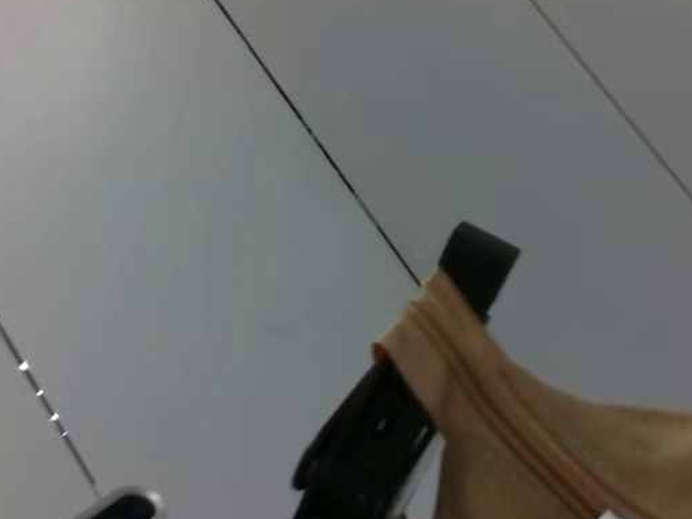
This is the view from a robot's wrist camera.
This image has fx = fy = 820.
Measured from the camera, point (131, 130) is 0.923 metres away.
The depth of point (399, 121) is 0.802 metres.
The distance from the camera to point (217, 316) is 0.872 metres.
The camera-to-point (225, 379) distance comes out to 0.852 metres.
